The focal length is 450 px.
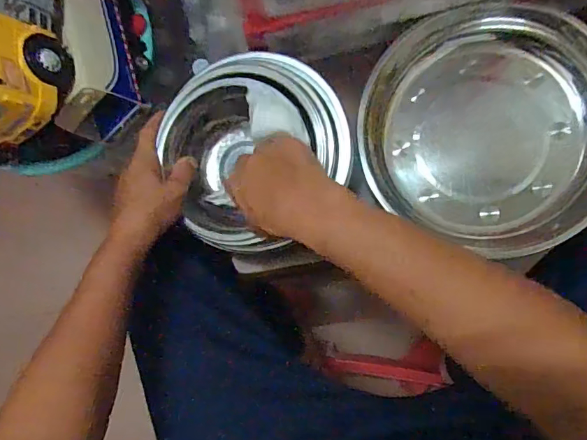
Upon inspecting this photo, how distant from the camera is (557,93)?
0.508 metres

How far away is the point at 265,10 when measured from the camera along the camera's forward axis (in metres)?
0.449

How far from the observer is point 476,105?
1.748ft

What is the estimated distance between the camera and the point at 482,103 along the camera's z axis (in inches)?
20.91

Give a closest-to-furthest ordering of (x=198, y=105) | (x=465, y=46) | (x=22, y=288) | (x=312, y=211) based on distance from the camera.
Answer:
(x=312, y=211), (x=198, y=105), (x=465, y=46), (x=22, y=288)

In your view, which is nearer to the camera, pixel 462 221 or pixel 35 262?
pixel 462 221

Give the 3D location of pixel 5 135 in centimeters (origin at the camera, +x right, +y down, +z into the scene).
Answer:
(-33.7, -9.6, 54.9)

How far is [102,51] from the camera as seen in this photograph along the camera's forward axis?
58.0 centimetres

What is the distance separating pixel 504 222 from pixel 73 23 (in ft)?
1.804

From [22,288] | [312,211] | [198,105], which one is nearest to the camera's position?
[312,211]

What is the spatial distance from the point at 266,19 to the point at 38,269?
0.802m

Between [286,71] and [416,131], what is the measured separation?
177 mm

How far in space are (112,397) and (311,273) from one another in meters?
0.215

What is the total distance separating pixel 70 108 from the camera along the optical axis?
0.568 metres

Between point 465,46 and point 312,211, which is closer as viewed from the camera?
point 312,211

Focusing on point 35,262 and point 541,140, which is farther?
point 35,262

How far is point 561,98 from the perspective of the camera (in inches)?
19.85

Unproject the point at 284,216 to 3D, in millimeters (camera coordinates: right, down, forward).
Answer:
(-7, -2, 354)

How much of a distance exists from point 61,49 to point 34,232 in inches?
22.36

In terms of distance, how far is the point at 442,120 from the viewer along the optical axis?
21.05 inches

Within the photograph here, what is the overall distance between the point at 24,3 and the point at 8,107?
0.116 meters

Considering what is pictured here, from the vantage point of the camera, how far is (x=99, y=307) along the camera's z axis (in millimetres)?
361

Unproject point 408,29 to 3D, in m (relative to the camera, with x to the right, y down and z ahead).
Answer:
(0.117, -0.191, 0.484)
